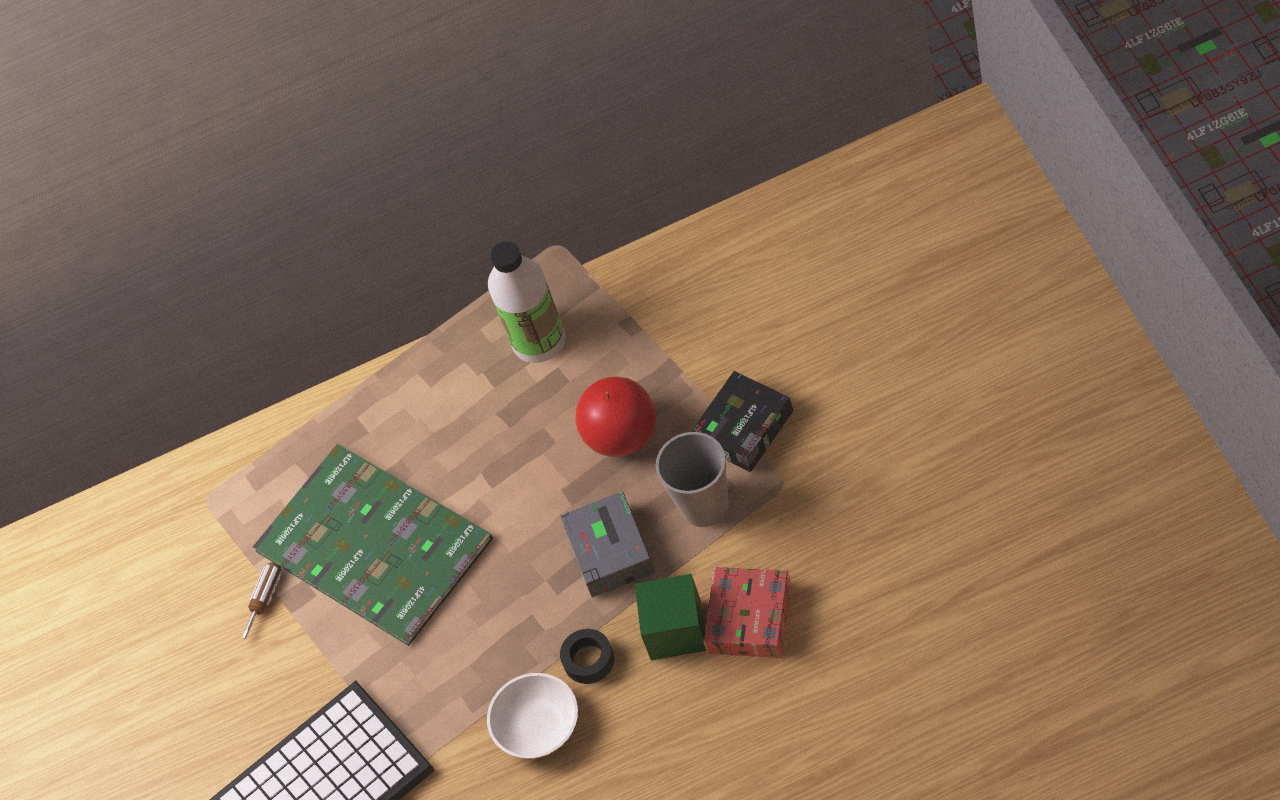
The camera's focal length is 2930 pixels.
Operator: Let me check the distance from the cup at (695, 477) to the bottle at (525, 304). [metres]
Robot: 0.25 m
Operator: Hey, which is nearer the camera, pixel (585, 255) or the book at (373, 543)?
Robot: the book at (373, 543)
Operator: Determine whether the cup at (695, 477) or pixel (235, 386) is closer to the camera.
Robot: the cup at (695, 477)
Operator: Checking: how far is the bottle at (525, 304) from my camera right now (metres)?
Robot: 3.02 m
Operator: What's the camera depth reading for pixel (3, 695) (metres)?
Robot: 3.02 m
